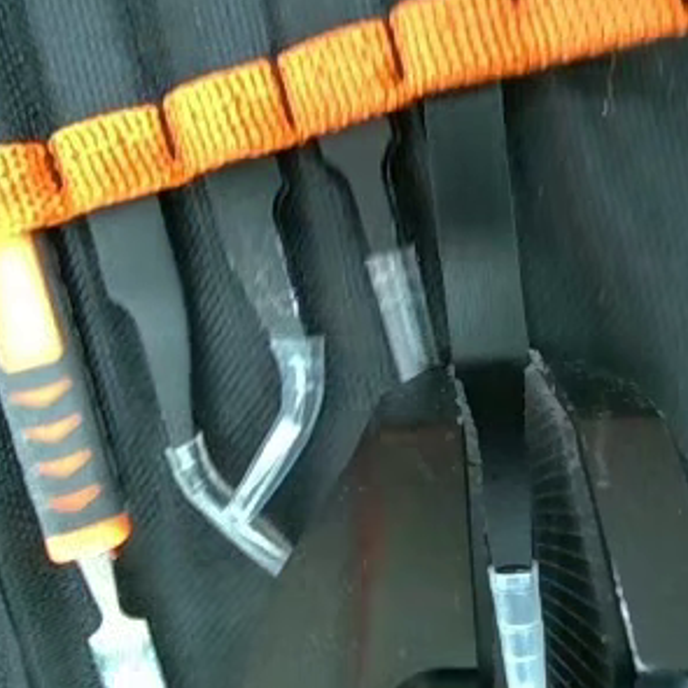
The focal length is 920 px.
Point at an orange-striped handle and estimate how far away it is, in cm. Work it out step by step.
Location: (10, 274)
Opposite edges: (0, 240), (92, 554)
Span in the image = √((92 − 0)² + (554 − 240)²) = 327 px
True span ≈ 3.7 cm
Depth = focal length × true span / span in the image = 920 × 3.7 / 327 = 10.4 cm
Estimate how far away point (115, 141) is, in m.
0.098
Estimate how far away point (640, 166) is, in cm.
9.8
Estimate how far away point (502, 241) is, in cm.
9.6
